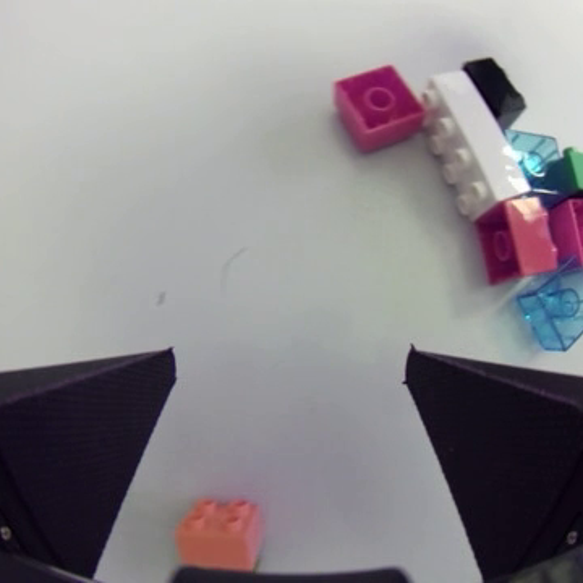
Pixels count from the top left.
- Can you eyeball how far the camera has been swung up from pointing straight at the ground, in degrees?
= 8
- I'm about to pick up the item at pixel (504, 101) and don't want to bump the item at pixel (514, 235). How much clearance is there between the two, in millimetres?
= 39
